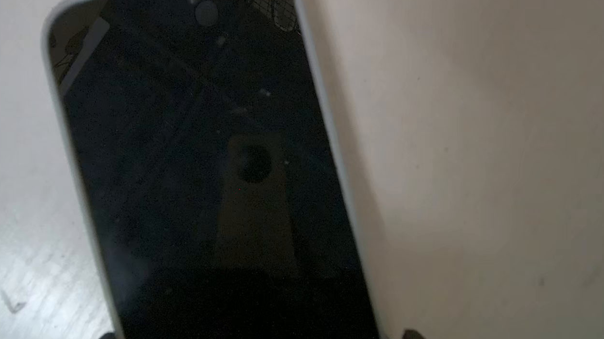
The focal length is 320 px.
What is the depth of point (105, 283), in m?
0.095
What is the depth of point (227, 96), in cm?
9.5
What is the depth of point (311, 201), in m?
0.095
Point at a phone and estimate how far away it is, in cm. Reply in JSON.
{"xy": [188, 89], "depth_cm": 9.5}
